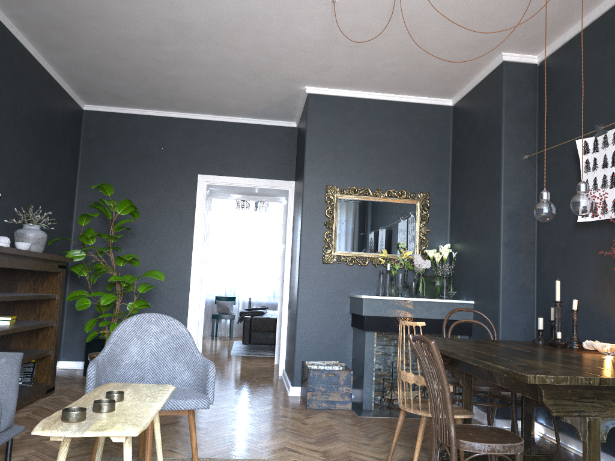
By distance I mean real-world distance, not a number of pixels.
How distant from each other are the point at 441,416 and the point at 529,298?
2270 millimetres

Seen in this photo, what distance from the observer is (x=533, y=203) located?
14.1 feet

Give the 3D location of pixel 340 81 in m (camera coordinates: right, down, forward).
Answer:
(0.32, -1.51, 5.10)

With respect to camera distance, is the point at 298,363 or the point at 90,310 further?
the point at 90,310

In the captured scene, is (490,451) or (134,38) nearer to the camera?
(490,451)

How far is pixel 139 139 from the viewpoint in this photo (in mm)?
6219

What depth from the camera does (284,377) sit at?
5697 mm

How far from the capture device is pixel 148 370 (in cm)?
300

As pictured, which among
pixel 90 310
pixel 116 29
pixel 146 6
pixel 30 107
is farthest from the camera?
pixel 90 310

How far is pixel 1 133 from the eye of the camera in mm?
4250

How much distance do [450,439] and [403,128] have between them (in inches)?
148

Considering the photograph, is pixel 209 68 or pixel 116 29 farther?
pixel 209 68

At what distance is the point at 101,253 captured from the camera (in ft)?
17.1

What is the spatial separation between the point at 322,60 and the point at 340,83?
521mm

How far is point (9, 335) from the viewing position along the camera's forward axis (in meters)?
4.52

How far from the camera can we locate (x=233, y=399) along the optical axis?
15.4 ft

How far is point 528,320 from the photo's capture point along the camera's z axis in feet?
13.8

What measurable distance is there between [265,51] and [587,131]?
8.52 ft

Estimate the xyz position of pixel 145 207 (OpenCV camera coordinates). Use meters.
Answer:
(-1.87, -0.36, 6.15)

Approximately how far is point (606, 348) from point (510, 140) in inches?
80.1

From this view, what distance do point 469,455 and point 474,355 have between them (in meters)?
1.09

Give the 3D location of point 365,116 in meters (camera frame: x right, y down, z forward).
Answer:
(0.58, -1.24, 5.36)

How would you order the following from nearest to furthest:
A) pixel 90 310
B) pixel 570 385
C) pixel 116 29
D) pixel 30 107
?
1. pixel 570 385
2. pixel 116 29
3. pixel 30 107
4. pixel 90 310
